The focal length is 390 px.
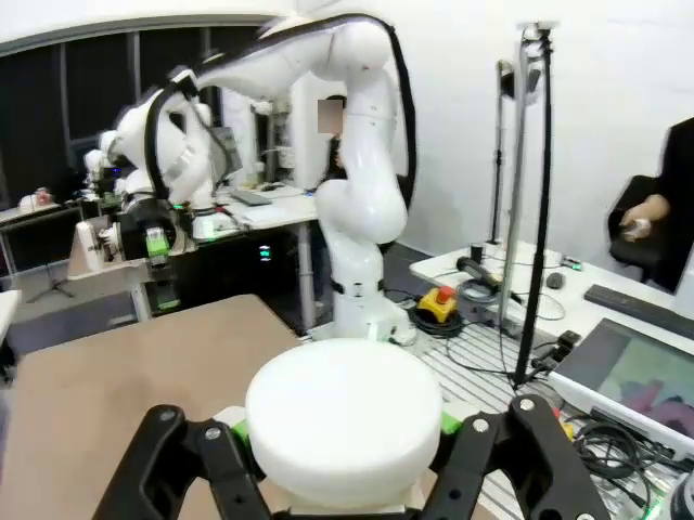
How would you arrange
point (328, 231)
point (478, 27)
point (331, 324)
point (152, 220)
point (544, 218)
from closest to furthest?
point (152, 220)
point (544, 218)
point (328, 231)
point (331, 324)
point (478, 27)

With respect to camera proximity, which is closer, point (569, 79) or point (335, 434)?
point (335, 434)

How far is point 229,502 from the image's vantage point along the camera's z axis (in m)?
0.080

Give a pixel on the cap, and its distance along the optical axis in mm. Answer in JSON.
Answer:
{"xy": [342, 424], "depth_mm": 98}

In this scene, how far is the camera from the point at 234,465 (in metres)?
0.091

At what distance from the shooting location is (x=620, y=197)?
1899 millimetres

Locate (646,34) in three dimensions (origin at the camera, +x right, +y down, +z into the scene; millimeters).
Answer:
(1782, -1379, 1511)

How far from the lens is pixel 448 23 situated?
2.614m

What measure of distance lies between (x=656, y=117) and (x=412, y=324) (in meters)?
2.066

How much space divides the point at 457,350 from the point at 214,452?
0.904m

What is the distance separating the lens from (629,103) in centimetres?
178.2

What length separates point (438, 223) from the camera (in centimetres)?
330.7

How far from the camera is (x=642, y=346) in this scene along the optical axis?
768mm

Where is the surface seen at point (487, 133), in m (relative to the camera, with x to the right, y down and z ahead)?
(1.057, -0.993, 2.683)

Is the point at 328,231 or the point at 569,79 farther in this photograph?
the point at 569,79

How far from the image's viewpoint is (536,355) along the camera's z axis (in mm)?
878

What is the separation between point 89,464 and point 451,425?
0.551 m

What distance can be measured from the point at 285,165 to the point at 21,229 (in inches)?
131.97
